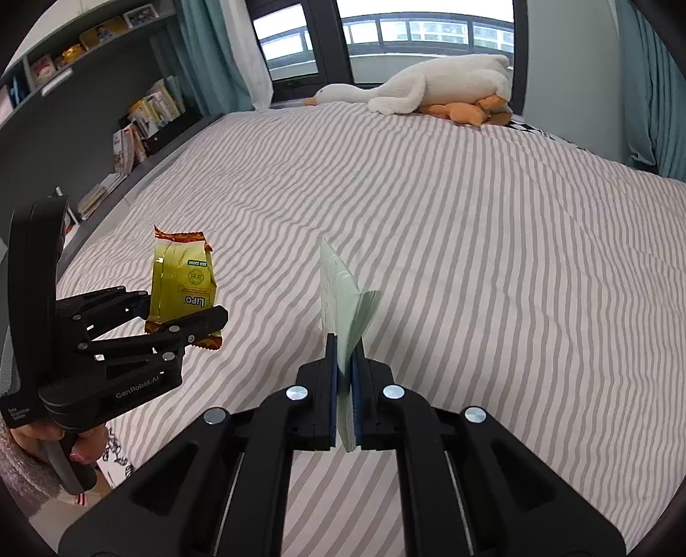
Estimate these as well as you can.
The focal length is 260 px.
Distance of the surface at (166, 296) from the lens in cm? Return JSON.
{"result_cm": 14.1}
Along the viewing direction, how far away is the surface at (200, 403) in cm? Return JSON.
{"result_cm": 27.7}
Which is farther out, the surface at (294, 212) or the surface at (268, 94)? Return JSON.
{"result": "surface at (268, 94)"}
Give an estimate of the distance between the surface at (200, 403) and the surface at (268, 94). In cm, please. Return JSON.
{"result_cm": 121.7}
The surface at (549, 412) or the surface at (479, 264): which one is farther away from the camera? Return JSON.
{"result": "surface at (479, 264)"}
